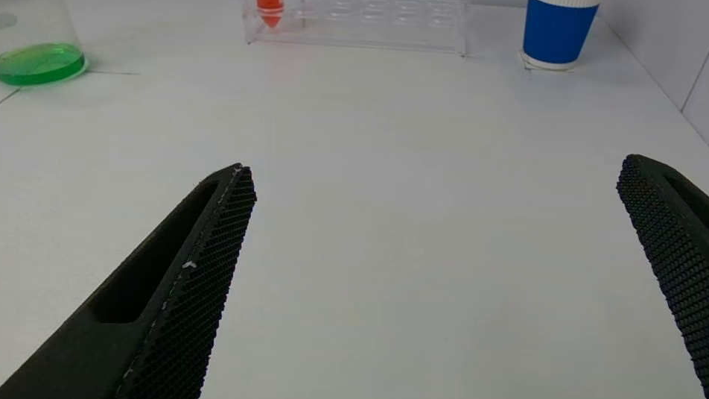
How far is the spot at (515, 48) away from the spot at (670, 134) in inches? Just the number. 7.8
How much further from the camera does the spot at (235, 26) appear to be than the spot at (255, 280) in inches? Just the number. 11.3
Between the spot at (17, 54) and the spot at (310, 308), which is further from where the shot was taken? spot at (17, 54)
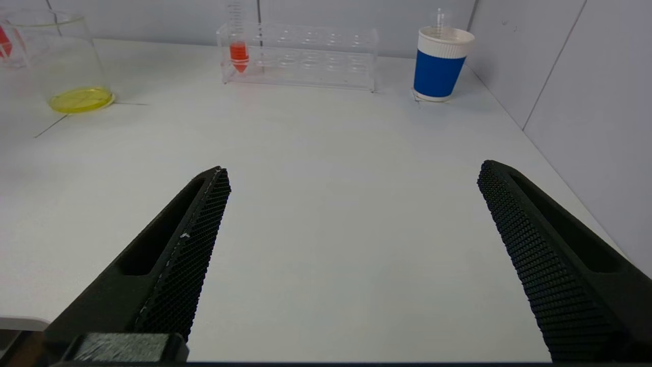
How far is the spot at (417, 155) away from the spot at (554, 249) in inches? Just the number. 12.3
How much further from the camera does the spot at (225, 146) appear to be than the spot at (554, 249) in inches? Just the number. 11.7
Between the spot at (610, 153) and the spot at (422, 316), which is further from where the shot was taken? spot at (610, 153)
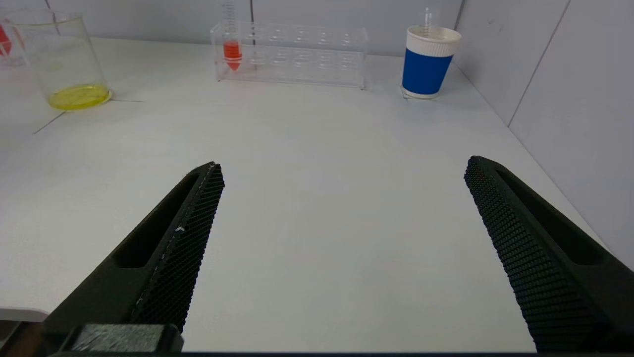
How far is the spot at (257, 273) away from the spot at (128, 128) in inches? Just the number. 10.8
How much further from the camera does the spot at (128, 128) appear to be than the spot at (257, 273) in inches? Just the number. 5.8
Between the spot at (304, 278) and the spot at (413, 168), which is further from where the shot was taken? spot at (413, 168)
